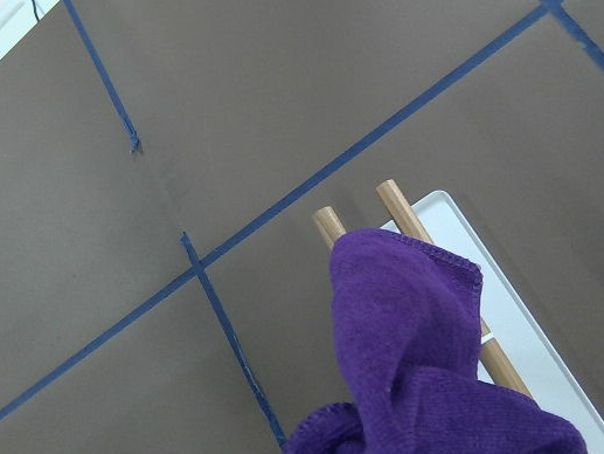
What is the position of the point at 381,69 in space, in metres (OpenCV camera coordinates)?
(0.073, -0.145, 0.498)

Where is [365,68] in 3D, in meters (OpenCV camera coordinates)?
(0.059, -0.148, 0.505)

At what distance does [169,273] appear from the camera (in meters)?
0.571

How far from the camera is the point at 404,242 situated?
22.0 cm

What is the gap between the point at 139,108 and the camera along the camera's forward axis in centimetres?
61.4

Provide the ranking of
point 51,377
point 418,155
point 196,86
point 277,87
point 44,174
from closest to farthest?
point 418,155
point 277,87
point 196,86
point 51,377
point 44,174

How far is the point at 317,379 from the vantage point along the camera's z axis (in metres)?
0.490

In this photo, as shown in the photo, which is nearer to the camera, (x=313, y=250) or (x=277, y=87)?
(x=313, y=250)

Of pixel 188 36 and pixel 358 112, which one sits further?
pixel 188 36

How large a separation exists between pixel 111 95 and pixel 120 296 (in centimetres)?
23.1

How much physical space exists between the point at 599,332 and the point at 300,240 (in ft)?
0.854

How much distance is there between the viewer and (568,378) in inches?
15.89

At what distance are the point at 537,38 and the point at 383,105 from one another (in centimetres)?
14.0

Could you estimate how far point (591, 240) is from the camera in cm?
40.8

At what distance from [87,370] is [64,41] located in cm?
39.4

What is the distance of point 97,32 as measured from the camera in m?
0.656

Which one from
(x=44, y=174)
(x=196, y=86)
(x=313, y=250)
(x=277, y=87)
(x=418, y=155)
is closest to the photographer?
(x=418, y=155)

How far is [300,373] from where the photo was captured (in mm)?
498

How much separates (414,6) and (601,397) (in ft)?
1.187

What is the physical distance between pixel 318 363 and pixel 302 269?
0.086 m

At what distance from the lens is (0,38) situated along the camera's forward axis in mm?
882

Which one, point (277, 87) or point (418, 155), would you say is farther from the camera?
point (277, 87)

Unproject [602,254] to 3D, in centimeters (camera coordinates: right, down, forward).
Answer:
(22.9, 2.1, 40.4)
